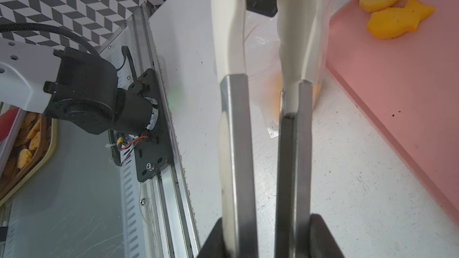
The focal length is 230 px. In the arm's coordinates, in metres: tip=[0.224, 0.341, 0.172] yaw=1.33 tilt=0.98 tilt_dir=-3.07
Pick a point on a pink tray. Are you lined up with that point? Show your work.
Pink tray: pixel (456, 88)
Spot straight below the gripper: (323, 223)
Offset right in the image: about 0.134 m
Offset up in the image: about 0.105 m
Image right, in the arm's axes = (cos(yaw), sin(yaw)) = (cos(1.33), sin(1.33)) = (0.238, 0.971)
Image up, in the arm's axes = (-sin(yaw), cos(yaw)) = (-0.971, 0.238)
Move = offset right * image right + offset up * image up = 0.134 * (0.238, 0.971) + 0.105 * (-0.971, 0.238) = (-0.070, 0.155) m
Target = tip + move = (0.224, 0.341) + (-0.070, 0.155) = (0.154, 0.496) m
Length of the move = sqrt((-0.070)^2 + 0.155^2) = 0.170 m
Lined up (within 0.02 m)? 0.170 >= 0.02, so no
